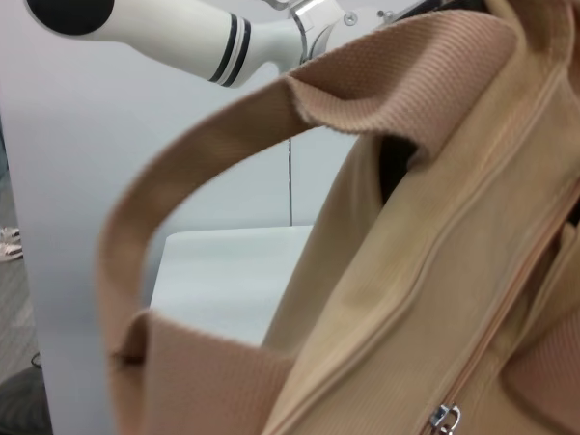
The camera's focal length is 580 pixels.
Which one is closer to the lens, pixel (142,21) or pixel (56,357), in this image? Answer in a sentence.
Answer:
Out of pixel (142,21) and pixel (56,357), closest to the camera is pixel (142,21).
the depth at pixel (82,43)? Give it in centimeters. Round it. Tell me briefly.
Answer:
Pixel (82,43) has a depth from the camera of 75 centimeters.
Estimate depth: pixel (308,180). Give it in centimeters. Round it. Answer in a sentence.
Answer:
Relative to the camera, pixel (308,180) sits at a depth of 85 centimeters.
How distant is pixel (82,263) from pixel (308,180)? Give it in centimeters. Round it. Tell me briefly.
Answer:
As the crow flies, pixel (308,180) to pixel (82,263) is 35 centimeters.
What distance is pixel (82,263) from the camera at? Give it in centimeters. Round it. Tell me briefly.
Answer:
Pixel (82,263) has a depth from the camera of 85 centimeters.
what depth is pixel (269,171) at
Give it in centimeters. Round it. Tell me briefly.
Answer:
The camera depth at pixel (269,171) is 84 centimeters.
